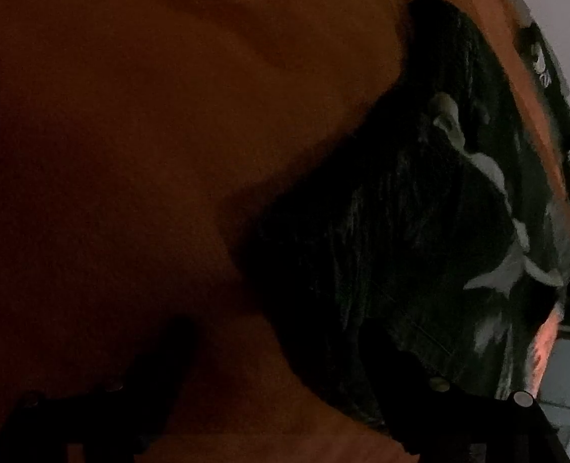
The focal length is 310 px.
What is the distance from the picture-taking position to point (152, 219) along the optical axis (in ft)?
0.36

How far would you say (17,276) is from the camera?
0.08 m

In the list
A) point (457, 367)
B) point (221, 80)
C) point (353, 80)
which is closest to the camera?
point (221, 80)

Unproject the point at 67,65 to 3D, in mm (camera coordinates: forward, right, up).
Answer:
(89, -88, 69)

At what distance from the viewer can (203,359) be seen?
0.12 metres

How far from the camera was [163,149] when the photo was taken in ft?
0.37

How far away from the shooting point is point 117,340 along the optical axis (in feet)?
0.33

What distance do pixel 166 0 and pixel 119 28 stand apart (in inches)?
1.11

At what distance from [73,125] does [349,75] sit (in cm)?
14.8

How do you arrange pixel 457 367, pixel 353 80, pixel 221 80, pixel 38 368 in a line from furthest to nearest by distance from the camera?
pixel 457 367
pixel 353 80
pixel 221 80
pixel 38 368

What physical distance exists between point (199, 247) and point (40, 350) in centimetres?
8.0

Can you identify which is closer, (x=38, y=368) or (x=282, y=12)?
(x=38, y=368)

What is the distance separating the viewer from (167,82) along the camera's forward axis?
0.11m

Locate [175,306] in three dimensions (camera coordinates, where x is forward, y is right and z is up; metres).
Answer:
(0.114, -0.043, -0.030)

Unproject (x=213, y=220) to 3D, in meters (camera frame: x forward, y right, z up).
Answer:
(0.123, -0.029, 0.005)

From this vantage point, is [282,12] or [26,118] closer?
[26,118]

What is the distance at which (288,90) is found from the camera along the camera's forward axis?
14.3 cm

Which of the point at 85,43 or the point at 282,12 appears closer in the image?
the point at 85,43

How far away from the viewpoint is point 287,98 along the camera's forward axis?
0.14 metres

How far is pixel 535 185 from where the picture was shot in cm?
37.9

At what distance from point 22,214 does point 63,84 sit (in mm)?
53

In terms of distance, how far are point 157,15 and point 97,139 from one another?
6.6 centimetres

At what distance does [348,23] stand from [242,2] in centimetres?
7.6
